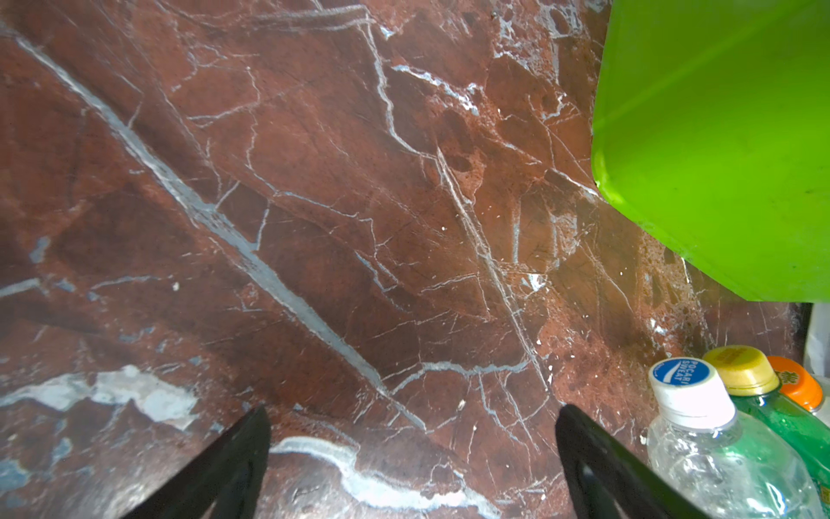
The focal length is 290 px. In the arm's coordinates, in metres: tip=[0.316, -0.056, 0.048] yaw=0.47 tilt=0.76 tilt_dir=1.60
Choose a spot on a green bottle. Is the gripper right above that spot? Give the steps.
Green bottle: at (742, 364)
Where the gripper would land: (376, 398)
Error right in the image ≈ 0.222 m
Error up in the image ≈ 0.006 m
Image right, in the arm's axes = (cos(yaw), sin(yaw)) = (cos(0.47), sin(0.47)) = (0.892, 0.453)
Image up, in the arm's axes = (-sin(yaw), cos(yaw)) = (-0.453, 0.892)
Move = error right * image right + error up * image up = 0.222 * (0.892, 0.453) + 0.006 * (-0.453, 0.892) = (0.195, 0.106) m
Goal = tip + move = (0.316, -0.056) + (0.195, 0.106) = (0.511, 0.050) m
Length of the move = sqrt(0.195^2 + 0.106^2) = 0.222 m
Lined up (within 0.02 m)? 0.222 >= 0.02, so no
